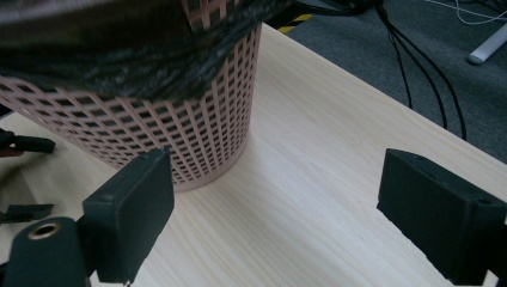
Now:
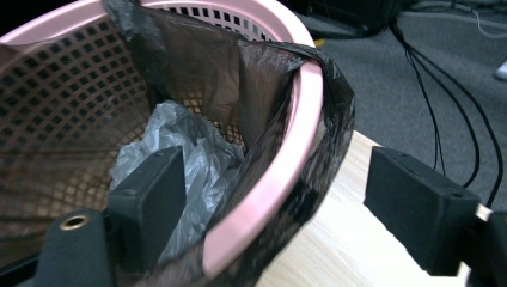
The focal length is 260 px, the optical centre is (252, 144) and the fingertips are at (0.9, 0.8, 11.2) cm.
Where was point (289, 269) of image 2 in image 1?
[262, 178]
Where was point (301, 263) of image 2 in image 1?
[274, 172]
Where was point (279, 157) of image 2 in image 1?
out of view
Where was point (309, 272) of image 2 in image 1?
[288, 186]
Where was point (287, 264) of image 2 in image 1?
[255, 171]
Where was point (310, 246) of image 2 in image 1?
[281, 158]
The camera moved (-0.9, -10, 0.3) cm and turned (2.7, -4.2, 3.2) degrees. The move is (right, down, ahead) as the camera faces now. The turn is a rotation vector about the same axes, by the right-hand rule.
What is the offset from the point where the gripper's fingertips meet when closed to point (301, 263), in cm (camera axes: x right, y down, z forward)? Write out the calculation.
Match in image 1: (274, 172)
Lens distortion: small
Corrected for the turn = (274, 172) rotated by (-2.7, 4.2, -3.2) degrees = (295, 183)
Parallax in y = 183 − 263 = -80 px
Pixels from centre = 183 − 144 = 39 px
Depth = (focal length × move down − pixels from centre × move ahead) ÷ parallax = (260 × (-10) − 39 × 0.3) ÷ (-80) = (-2600 − 11.7) ÷ (-80) = -2611.7 ÷ (-80) = 32.6 cm
Right of the camera ≈ 6.2 cm
Down from the camera ≈ 15.1 cm
From the fingertips = (right, down, depth) − fingertips = (6.2, 15.1, 32.6) − (0.9, 0.8, 11.2) = (5.3, 14.3, 21.4) cm
Between the fingers? no
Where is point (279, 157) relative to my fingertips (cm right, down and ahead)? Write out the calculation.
Match in image 1: out of view, so can't triangulate
Depth ≈ 12.1 cm
Right of the camera = (x − centre x) × depth ÷ focal length = (279 − 252) × 12.1 ÷ 260 = 1.3 cm
Down from the camera = (y − centre y) × depth ÷ focal length = (157 − 144) × 12.1 ÷ 260 = 0.6 cm
From the fingertips = (right, down, depth) − fingertips = (1.3, 0.6, 12.1) − (0.9, 0.8, 11.2) = (0.4, -0.2, 0.9) cm
Between the fingers? maybe
